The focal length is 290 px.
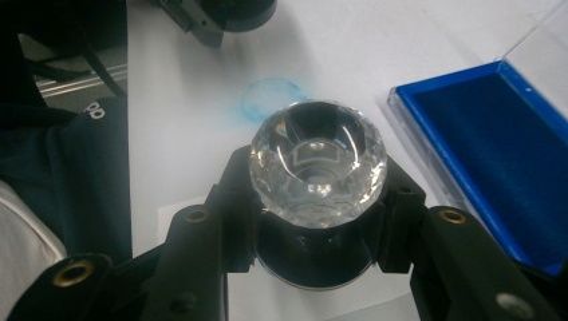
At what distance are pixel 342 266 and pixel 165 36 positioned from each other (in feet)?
0.83

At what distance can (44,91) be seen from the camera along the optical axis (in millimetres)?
1179

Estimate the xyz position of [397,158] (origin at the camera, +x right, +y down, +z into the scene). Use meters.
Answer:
(0.072, -0.001, 0.185)

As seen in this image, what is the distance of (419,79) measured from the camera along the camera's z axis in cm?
21.9

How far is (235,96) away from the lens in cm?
21.8

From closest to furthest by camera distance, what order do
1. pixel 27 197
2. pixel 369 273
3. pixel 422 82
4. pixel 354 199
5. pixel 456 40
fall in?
pixel 354 199 < pixel 369 273 < pixel 422 82 < pixel 27 197 < pixel 456 40

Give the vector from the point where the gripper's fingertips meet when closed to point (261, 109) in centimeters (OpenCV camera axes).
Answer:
(-2.4, -4.4, 9.8)

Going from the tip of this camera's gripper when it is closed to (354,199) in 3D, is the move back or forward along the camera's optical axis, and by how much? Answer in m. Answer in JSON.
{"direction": "back", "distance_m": 0.039}

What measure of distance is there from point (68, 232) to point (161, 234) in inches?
3.04

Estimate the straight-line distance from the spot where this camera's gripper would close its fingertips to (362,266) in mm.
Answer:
40

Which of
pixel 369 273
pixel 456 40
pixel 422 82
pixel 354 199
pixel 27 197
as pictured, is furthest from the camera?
pixel 456 40

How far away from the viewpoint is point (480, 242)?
0.06m

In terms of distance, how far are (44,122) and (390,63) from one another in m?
0.32

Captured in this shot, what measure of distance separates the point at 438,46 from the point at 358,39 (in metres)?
0.07

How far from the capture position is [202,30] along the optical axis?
0.17 m

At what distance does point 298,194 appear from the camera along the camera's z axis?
0.07m

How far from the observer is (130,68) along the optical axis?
0.784 feet

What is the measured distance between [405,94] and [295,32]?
114 mm

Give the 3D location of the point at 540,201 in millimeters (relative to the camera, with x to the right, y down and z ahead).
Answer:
(136, 22, 153)

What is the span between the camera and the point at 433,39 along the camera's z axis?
0.24m

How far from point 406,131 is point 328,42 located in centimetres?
10.5

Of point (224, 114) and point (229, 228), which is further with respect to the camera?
point (224, 114)

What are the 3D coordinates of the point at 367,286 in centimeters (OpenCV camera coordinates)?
(4.3, 6.5, 14.8)

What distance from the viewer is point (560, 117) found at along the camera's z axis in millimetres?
176

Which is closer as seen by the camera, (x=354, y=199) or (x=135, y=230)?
(x=354, y=199)

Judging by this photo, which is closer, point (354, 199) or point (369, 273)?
point (354, 199)

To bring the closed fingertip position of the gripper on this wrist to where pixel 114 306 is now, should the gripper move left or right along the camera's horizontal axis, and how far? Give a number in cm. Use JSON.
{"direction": "left", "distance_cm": 4.2}
